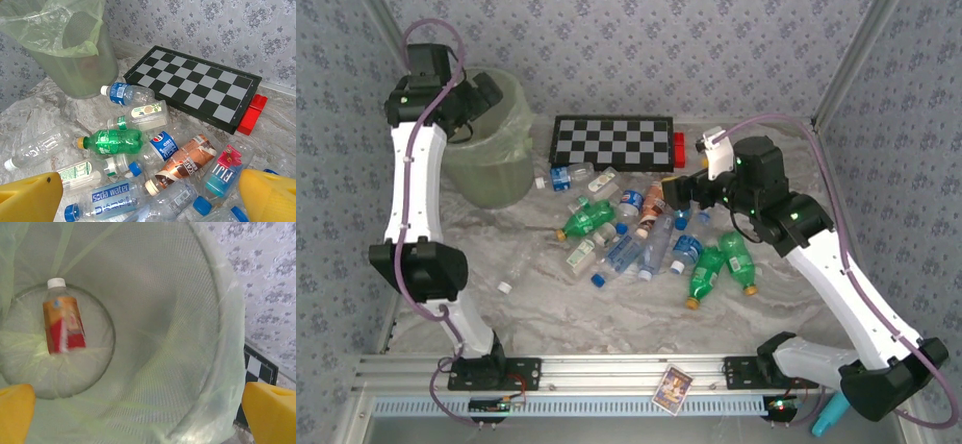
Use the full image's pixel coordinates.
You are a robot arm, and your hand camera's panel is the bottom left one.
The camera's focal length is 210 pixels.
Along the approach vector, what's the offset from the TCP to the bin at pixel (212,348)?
About 3.1 in.

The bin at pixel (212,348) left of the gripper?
No

